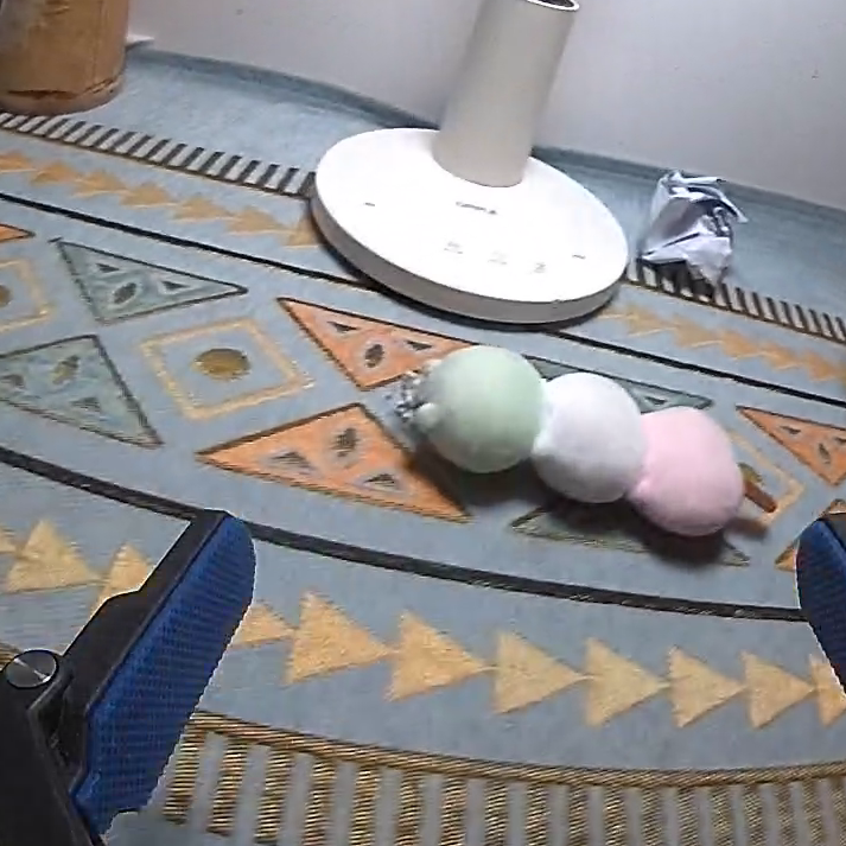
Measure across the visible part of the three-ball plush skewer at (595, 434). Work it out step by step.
Actual size: about 4.2 cm
Edges: (576, 500), (612, 381)
Size in the image = sqrt((612 - 576)^2 + (500 - 381)^2) = 124 px
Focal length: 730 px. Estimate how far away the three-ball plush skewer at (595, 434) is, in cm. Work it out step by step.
Distance from the camera = focal length * actual size / size in the image = 730 * 4.2 / 124 = 24.7 cm
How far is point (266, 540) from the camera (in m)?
0.191
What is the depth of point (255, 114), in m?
0.396
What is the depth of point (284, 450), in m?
0.218
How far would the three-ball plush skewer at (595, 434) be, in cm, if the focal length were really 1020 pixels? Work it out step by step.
Distance from the camera = focal length * actual size / size in the image = 1020 * 4.2 / 124 = 34.5 cm
